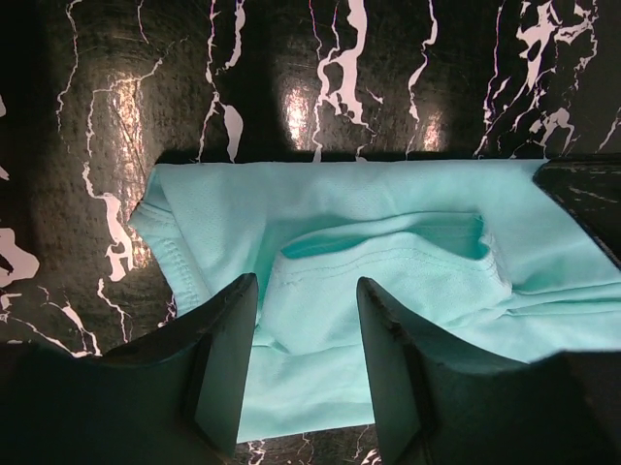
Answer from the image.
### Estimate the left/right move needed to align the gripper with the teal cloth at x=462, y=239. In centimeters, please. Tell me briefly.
Estimate: 8.5 cm right.

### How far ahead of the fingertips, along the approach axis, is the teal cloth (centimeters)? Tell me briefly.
5.3 cm or so.

